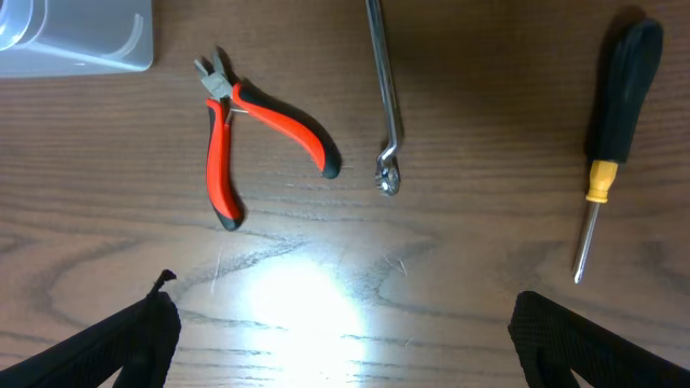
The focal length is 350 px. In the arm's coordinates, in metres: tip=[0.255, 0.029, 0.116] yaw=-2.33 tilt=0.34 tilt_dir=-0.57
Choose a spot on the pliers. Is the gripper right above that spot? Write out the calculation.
Pliers: at (231, 89)
Going straight down, the gripper lands at: (356, 228)
Gap right in the picture ~ -0.076 m
Gap up in the picture ~ 0.085 m
Picture right, in the arm's axes = (cos(yaw), sin(yaw)) = (cos(-2.33), sin(-2.33)) = (-0.688, -0.725)
Picture up, in the arm's axes = (-sin(yaw), cos(yaw)) = (0.725, -0.688)
Move = gap right * picture right + gap up * picture up = -0.076 * (-0.688, -0.725) + 0.085 * (0.725, -0.688) = (0.114, -0.003) m
New position = tip + move = (0.255, 0.029) + (0.114, -0.003) = (0.369, 0.026) m
Length of the move = sqrt(0.114**2 + (-0.003)**2) = 0.114 m
Lined up (within 0.02 m)? 0.114 >= 0.02, so no
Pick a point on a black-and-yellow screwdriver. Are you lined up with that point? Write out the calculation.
Black-and-yellow screwdriver: at (636, 57)
Going straight down, the gripper lands at: (356, 228)
Gap right in the picture ~ 0.148 m
Gap up in the picture ~ 0.098 m
Picture right, in the arm's axes = (cos(yaw), sin(yaw)) = (cos(-2.33), sin(-2.33)) = (-0.688, -0.725)
Picture up, in the arm's axes = (-sin(yaw), cos(yaw)) = (0.725, -0.688)
Move = gap right * picture right + gap up * picture up = 0.148 * (-0.688, -0.725) + 0.098 * (0.725, -0.688) = (-0.031, -0.175) m
New position = tip + move = (0.255, 0.029) + (-0.031, -0.175) = (0.224, -0.146) m
Length of the move = sqrt((-0.031)**2 + (-0.175)**2) = 0.178 m
Lined up (within 0.02 m)? 0.178 >= 0.02, so no
